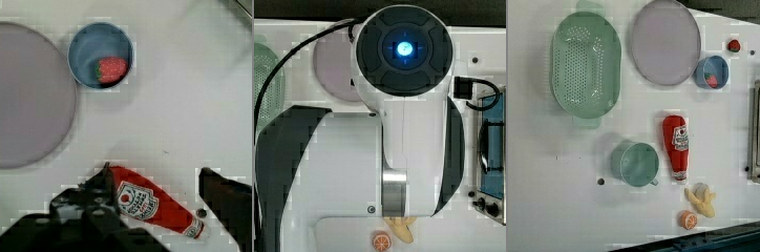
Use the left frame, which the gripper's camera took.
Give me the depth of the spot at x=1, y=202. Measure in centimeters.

55.2 cm

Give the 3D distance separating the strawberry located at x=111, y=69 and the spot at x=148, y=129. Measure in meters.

0.122 m

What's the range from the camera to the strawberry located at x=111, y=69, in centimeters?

55.0 cm

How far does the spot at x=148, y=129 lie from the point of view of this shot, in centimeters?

57.4 cm

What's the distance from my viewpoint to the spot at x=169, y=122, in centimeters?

57.7 cm

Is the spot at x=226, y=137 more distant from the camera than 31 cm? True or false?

true

